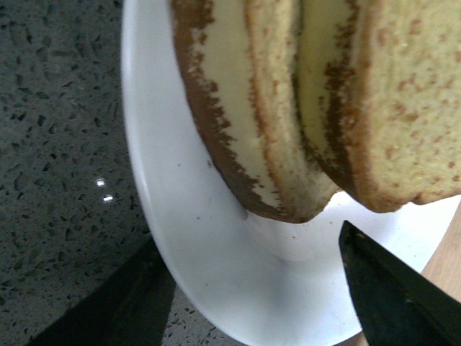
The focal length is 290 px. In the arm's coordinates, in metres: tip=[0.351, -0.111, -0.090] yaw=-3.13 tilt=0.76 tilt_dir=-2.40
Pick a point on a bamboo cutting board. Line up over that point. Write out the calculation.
Bamboo cutting board: at (442, 270)
Where the gripper would land: (255, 237)
Offset right in the image ≈ 0.204 m
Offset up in the image ≈ -0.055 m
Image right, in the arm's axes = (cos(yaw), sin(yaw)) = (cos(-3.13), sin(-3.13)) = (-1.000, -0.012)
Image up, in the arm's axes = (-sin(yaw), cos(yaw)) = (0.012, -1.000)
Move = offset right × image right + offset up × image up = 0.204 × (-1.000, -0.012) + (-0.055) × (0.012, -1.000) = (-0.205, 0.053) m
Target = tip + move = (0.351, -0.111) + (-0.205, 0.053) = (0.146, -0.058) m
Distance to move = √((-0.205)² + 0.053²) = 0.212 m
Lined up to begin with (within 0.02 m)? 0.212 ≥ 0.02, so no
